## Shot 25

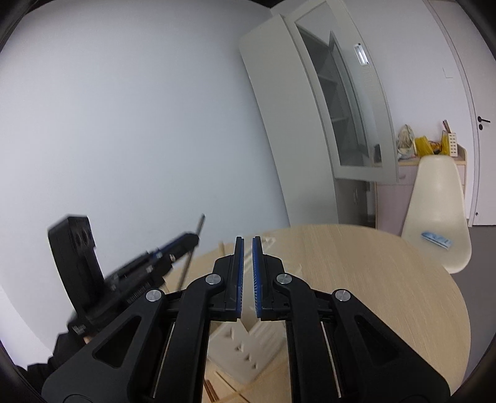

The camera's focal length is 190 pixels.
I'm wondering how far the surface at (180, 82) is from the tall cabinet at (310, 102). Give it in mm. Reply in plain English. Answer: roughly 732 mm
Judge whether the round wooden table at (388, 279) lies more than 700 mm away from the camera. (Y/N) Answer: N
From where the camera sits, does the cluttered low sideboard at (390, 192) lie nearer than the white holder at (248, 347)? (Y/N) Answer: N
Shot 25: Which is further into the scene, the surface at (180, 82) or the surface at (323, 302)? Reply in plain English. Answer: The surface at (180, 82).
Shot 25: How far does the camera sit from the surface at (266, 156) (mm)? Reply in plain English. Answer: Roughly 1298 mm.
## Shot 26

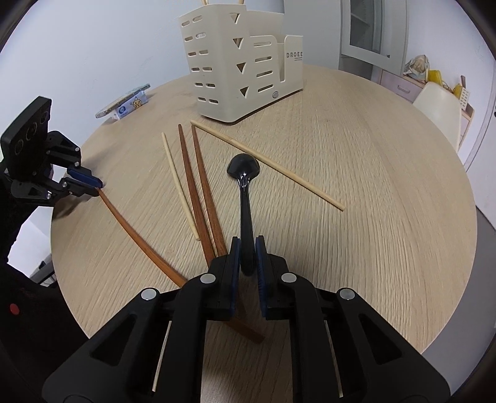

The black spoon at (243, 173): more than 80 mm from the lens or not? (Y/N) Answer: Y
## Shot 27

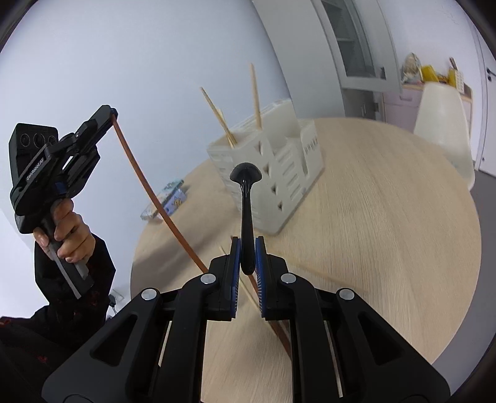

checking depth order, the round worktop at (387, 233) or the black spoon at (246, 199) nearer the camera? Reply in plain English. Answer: The black spoon is closest.
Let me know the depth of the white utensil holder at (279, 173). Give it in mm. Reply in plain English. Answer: It's about 279 mm away.
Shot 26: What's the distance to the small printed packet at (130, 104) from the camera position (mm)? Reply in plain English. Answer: Approximately 375 mm.
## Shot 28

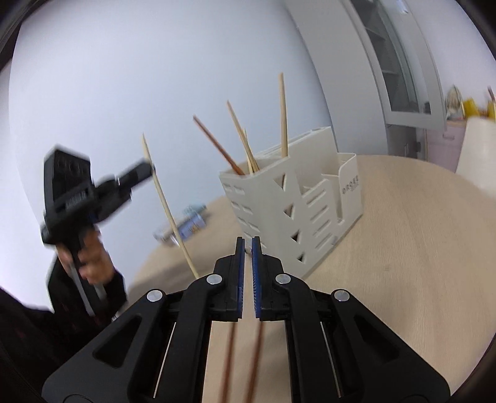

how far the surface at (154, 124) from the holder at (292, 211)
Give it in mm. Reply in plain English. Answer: Roughly 805 mm in a straight line.
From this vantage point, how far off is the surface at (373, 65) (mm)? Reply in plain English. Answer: Approximately 646 mm.
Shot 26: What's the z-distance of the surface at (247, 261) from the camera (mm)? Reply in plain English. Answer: Its depth is about 118 mm.
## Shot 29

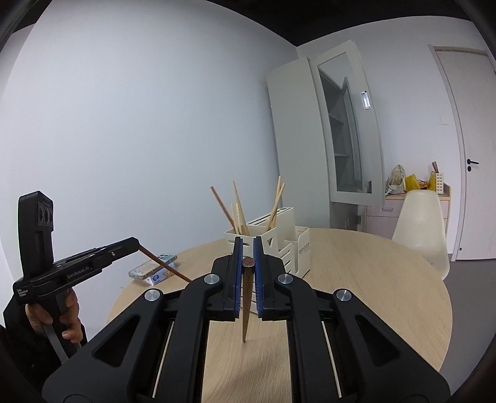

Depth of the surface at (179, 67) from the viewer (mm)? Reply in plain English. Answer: Approximately 929 mm.
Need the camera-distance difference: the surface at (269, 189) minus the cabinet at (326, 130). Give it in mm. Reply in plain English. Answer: 350 mm, approximately.
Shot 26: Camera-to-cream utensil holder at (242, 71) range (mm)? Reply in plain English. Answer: 203 mm from the camera.
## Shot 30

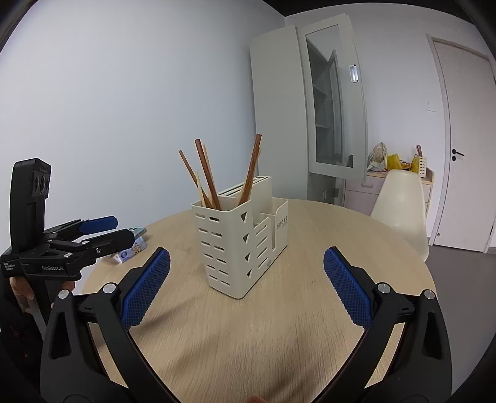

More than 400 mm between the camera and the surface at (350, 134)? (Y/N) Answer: Y
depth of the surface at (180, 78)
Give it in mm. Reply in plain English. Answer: Maybe 879 mm.
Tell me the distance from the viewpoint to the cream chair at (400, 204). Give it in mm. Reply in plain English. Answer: It's roughly 929 mm from the lens.
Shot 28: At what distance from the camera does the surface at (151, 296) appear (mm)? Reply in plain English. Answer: Around 64 mm.
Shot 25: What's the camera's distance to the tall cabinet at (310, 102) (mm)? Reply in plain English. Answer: It's about 898 mm away.
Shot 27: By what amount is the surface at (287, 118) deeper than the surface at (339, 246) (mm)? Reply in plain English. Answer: 82 mm behind.
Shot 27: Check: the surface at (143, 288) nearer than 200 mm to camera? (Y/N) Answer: N
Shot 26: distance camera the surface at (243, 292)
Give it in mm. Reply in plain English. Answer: Looks like 111 mm.
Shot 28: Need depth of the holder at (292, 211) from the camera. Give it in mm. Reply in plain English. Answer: 215 mm.
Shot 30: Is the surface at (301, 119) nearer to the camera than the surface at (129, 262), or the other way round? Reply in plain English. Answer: The surface at (129, 262) is nearer.
